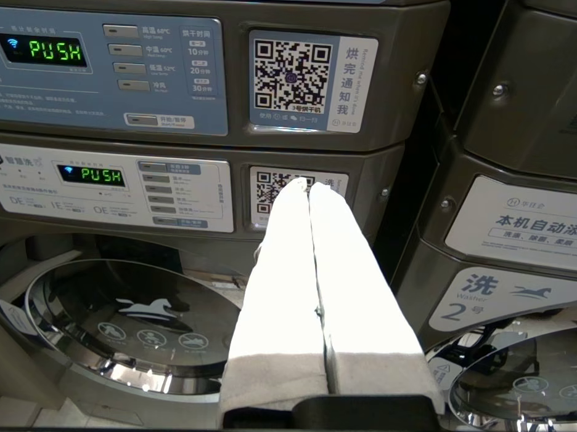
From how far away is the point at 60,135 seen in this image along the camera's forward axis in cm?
38.8

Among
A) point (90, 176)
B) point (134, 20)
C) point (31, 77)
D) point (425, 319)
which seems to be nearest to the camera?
point (134, 20)

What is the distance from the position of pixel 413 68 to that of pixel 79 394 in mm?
1034

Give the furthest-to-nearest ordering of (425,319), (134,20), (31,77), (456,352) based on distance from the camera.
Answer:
(456,352)
(425,319)
(31,77)
(134,20)

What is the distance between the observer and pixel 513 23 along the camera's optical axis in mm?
319

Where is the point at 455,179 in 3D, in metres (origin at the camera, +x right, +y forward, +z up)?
(0.170, 0.423, 0.038)

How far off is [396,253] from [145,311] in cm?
40.5

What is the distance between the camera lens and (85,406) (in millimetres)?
1026

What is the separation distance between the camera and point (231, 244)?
0.483 m

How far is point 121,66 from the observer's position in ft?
1.067

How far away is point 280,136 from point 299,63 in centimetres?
7.0

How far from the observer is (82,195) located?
0.437m

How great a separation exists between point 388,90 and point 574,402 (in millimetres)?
708

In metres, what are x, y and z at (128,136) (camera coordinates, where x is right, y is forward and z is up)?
(-0.151, 0.377, 0.075)

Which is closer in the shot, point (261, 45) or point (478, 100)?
point (261, 45)

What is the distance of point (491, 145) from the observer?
1.241 feet

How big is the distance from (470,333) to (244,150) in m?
0.428

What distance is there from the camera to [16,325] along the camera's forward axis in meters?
0.713

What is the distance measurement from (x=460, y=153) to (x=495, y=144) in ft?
0.115

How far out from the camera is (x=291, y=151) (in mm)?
387

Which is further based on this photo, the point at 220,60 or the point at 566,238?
the point at 566,238

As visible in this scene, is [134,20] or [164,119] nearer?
[134,20]

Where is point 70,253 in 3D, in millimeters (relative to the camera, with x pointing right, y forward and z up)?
(-302, 547, -52)
